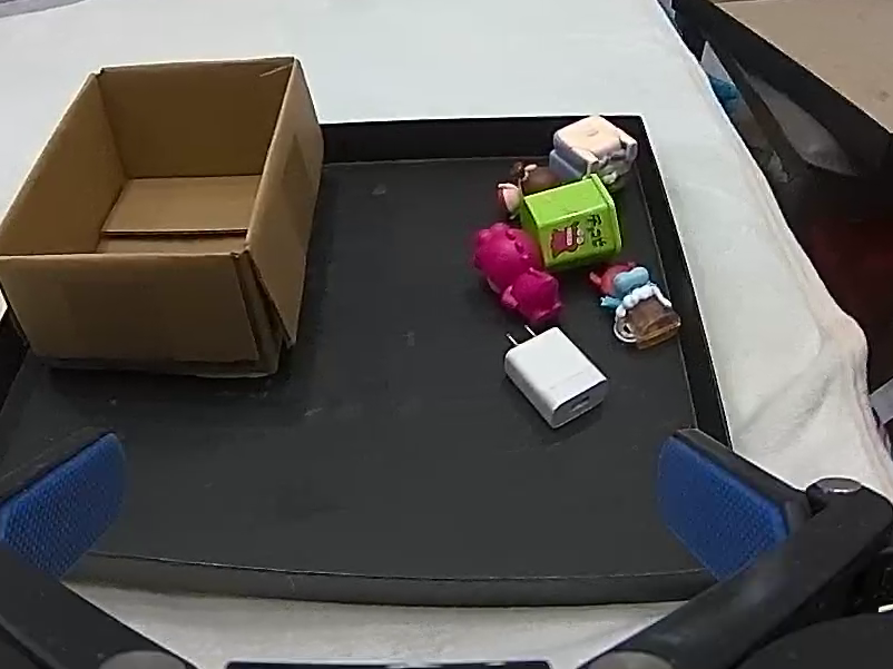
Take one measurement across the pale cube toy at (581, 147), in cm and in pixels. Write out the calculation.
Real size ≈ 6.0 cm
Edges: (551, 144), (637, 155)
Size in the image = √((637 − 551)² + (155 − 144)²) = 87 px
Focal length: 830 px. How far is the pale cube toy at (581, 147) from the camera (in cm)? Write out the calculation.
Distance from the camera = focal length × real size / size in the image = 830 × 6.0 / 87 = 57.2 cm
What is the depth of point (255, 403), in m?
0.46
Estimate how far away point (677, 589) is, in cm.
33.8
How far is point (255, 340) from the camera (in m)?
0.44
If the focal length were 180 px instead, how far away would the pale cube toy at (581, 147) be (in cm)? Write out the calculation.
Distance from the camera = focal length × real size / size in the image = 180 × 6.0 / 87 = 12.4 cm
